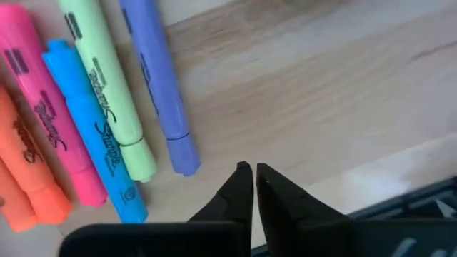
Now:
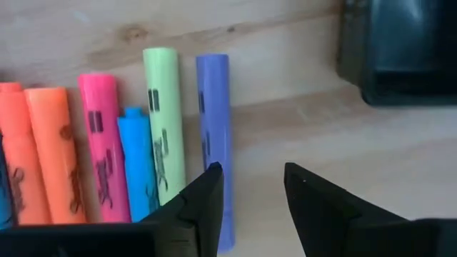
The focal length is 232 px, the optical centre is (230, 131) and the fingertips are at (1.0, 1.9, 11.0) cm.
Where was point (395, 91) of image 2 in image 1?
out of view
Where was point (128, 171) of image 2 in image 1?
[72, 111]
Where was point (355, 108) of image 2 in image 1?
[297, 6]
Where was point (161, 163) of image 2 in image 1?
[102, 94]
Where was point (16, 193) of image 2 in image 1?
out of view
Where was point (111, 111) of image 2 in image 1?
[32, 48]
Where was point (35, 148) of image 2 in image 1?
out of view
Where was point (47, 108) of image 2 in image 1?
out of view
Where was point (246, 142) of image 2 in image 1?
[188, 63]
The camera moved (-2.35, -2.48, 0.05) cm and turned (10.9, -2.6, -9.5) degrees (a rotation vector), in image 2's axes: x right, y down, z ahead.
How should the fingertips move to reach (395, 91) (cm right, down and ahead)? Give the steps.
In image 1: out of view, so can't triangulate
Depth by eye ≈ 9.3 cm
Right of the camera = (x - centre x) × depth / focal length = (395 - 230) × 9.3 / 232 = 6.6 cm
Down from the camera = (y - centre y) × depth / focal length = (91 - 131) × 9.3 / 232 = -1.6 cm
From the fingertips = (right, down, depth) - fingertips = (6.6, -1.6, 9.3) - (1.0, 1.9, 11.0) = (5.6, -3.5, -1.7) cm
Is that point where the fingertips would close? no
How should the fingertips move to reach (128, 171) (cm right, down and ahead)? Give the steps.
In image 1: (72, 111)
Lens distortion: small
Corrected for the turn = (72, 111) rotated by (-10.9, 2.6, 9.5) degrees = (90, 131)
Parallax in y = 131 - 171 = -40 px
Pixels from centre = 131 - 131 = 0 px
Depth = (focal length × move down - pixels from centre × move ahead) / parallax = (232 × (-2.48) - 0 × 0.05) / (-40) = (-575.36 - 0) / (-40) = -575.36 / (-40) = 14.4 cm
Right of the camera = (x - centre x) × depth / focal length = (128 - 230) × 14.4 / 232 = -6.3 cm
Down from the camera = (y - centre y) × depth / focal length = (171 - 131) × 14.4 / 232 = 2.5 cm
From the fingertips = (right, down, depth) - fingertips = (-6.3, 2.5, 14.4) - (1.0, 1.9, 11.0) = (-7.3, 0.6, 3.4) cm
Is that point where the fingertips would close? no
